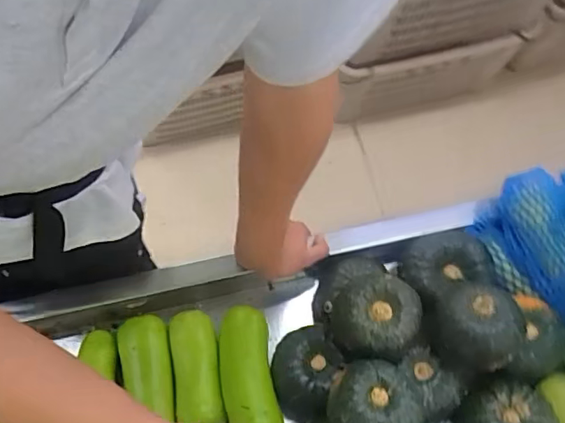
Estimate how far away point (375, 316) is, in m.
0.603
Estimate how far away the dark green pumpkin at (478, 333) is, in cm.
62.2
